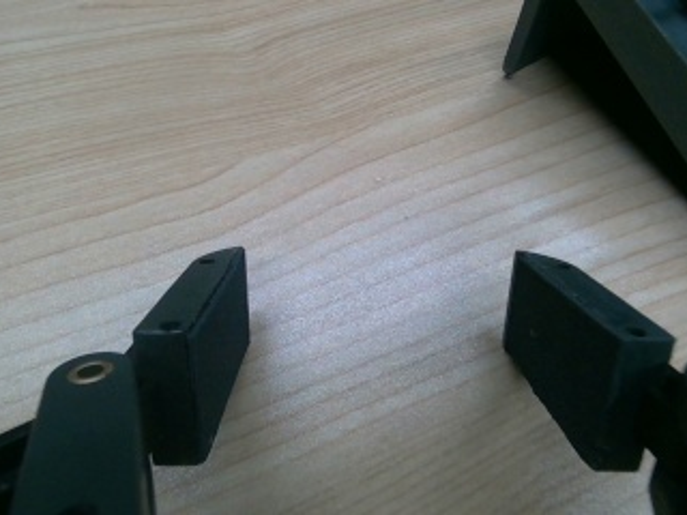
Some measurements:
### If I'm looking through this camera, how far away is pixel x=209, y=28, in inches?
6.5 inches.

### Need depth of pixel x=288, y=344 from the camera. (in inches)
That's 4.3 inches.

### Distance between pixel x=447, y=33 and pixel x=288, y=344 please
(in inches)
I'd say 5.0 inches.

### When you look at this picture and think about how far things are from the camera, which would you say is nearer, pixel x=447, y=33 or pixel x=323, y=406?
Pixel x=323, y=406 sits closer.

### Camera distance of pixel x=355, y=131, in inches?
About 5.6 inches.

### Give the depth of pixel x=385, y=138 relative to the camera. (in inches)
Depth: 5.6 inches.

